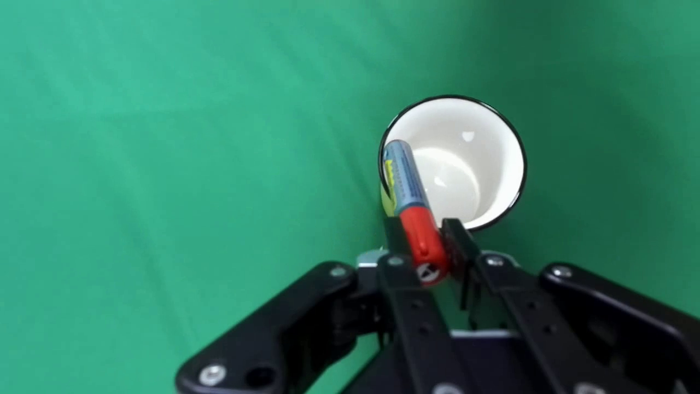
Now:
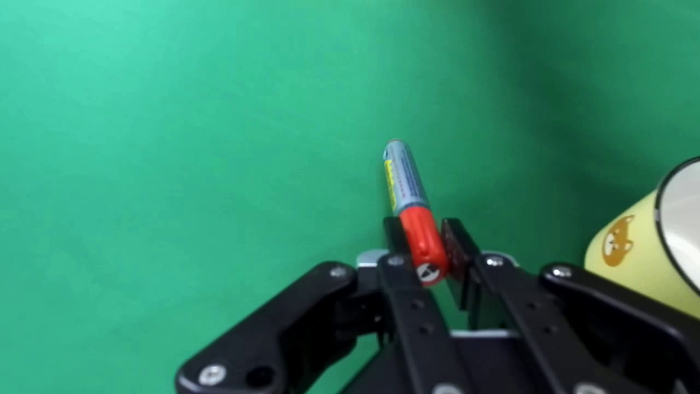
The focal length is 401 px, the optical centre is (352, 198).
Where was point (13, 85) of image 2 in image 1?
out of view
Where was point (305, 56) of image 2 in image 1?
out of view
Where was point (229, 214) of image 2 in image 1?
[140, 63]
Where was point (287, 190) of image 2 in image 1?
[189, 56]
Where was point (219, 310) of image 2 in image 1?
[114, 130]
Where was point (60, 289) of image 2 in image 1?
[6, 86]
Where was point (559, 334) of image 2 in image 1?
on the gripper
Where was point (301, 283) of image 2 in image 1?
on the gripper
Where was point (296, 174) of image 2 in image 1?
[200, 46]
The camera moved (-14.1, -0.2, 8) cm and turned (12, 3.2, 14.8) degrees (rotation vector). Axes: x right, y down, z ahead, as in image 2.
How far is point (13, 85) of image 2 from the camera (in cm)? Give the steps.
Same point in image 1: out of view, so can't triangulate
Estimated depth: about 34.7 cm
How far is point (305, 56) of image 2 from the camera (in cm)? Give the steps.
Same point in image 1: out of view, so can't triangulate
Estimated depth: about 35.4 cm
